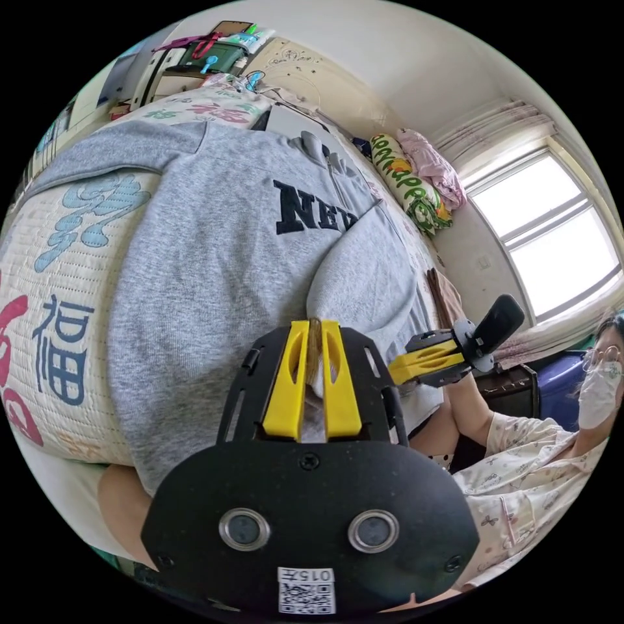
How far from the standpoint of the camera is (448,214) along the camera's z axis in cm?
111.5

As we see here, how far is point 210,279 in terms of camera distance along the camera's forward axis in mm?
151

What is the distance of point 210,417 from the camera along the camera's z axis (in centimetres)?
11.1

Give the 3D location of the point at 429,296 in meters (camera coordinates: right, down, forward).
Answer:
(0.437, -0.084, 0.603)

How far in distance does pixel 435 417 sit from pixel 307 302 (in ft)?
1.400

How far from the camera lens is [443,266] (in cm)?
126.8

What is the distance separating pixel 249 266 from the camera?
6.95 inches

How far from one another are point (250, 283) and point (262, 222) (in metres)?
0.091

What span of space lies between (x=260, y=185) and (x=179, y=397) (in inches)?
11.27

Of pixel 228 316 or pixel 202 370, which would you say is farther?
pixel 228 316

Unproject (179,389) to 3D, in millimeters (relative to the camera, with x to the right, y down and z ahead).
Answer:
(-98, 52, 105)

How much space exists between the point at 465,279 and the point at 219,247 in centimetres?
163.1

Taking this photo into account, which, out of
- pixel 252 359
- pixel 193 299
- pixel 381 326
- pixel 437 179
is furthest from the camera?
pixel 437 179

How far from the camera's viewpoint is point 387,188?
1.061 meters

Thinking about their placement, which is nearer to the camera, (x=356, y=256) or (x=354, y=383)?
(x=354, y=383)

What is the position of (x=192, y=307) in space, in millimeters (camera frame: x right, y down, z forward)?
(-102, -10, 134)

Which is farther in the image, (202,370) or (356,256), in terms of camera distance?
(356,256)

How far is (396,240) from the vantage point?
1.587ft

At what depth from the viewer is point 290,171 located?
0.953ft

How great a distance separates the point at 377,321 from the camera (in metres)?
0.278

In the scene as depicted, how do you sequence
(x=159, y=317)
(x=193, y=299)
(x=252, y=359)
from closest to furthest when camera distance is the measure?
1. (x=252, y=359)
2. (x=159, y=317)
3. (x=193, y=299)

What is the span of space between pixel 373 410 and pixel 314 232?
0.252m

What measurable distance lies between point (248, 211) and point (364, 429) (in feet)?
0.812
